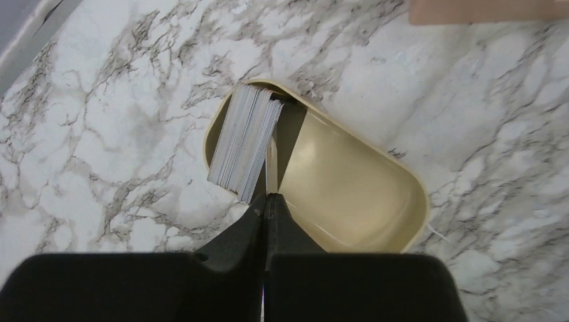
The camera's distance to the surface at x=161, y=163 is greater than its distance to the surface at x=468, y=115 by 0.081 m.
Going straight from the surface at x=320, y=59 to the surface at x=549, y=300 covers 0.283 m.
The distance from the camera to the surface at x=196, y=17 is 0.297 m.
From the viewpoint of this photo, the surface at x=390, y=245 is 0.263 m away.
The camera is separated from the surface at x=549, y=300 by 0.253 m.
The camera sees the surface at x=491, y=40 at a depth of 0.238 m.
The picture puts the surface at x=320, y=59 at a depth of 0.273 m.
